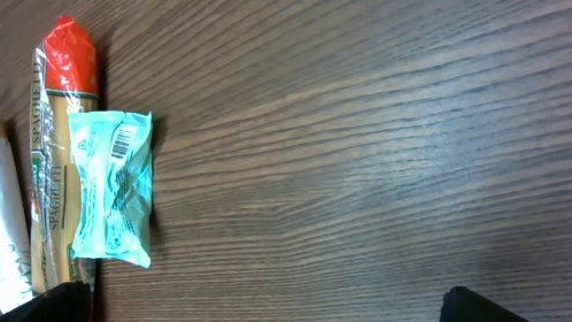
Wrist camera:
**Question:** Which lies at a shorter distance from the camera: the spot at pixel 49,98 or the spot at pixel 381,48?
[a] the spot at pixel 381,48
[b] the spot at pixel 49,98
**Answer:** a

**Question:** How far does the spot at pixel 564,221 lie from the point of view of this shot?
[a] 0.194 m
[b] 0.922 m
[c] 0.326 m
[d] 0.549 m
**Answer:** a

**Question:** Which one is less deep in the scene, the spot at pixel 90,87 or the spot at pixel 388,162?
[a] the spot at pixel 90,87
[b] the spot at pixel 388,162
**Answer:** b

